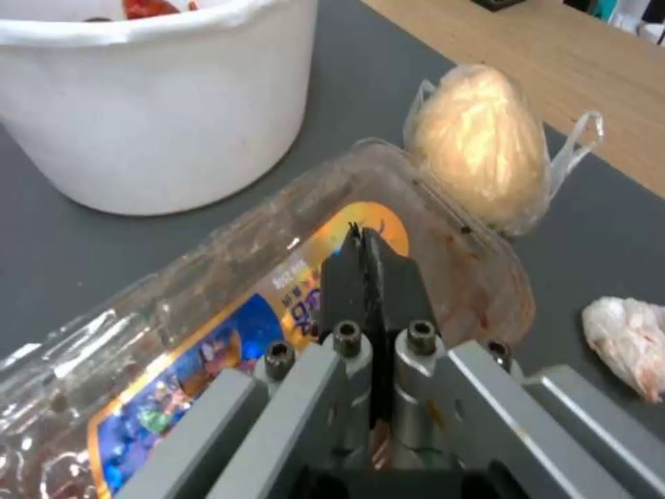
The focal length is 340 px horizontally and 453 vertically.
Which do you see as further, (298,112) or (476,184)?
(298,112)

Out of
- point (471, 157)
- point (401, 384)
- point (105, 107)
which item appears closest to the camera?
point (401, 384)

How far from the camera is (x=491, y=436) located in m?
0.064

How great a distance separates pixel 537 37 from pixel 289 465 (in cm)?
46.1

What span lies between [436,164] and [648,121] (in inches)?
9.77

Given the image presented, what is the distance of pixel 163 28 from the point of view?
0.129 metres

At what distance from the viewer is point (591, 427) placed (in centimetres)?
6.2

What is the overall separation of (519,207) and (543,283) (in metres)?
0.036

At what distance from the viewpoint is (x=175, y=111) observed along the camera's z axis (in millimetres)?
157

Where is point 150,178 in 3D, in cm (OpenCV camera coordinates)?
(-9.6, -2.8, 17.7)

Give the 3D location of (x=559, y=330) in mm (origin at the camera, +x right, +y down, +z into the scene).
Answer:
(116, 32, 174)

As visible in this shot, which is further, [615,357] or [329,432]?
[615,357]

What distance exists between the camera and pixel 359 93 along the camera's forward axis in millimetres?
295

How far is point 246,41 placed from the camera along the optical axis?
6.08 inches

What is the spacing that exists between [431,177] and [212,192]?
127mm

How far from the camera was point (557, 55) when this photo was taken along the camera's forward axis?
36.3 centimetres

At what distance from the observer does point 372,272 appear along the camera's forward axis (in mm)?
114

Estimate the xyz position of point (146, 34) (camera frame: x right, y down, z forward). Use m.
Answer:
(-0.071, -0.061, 0.127)

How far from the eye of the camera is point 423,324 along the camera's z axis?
91mm

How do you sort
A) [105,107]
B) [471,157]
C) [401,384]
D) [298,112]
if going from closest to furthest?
[401,384], [105,107], [471,157], [298,112]

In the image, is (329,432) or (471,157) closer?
(329,432)

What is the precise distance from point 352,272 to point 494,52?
0.337 metres

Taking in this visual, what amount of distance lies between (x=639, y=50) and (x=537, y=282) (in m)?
0.349
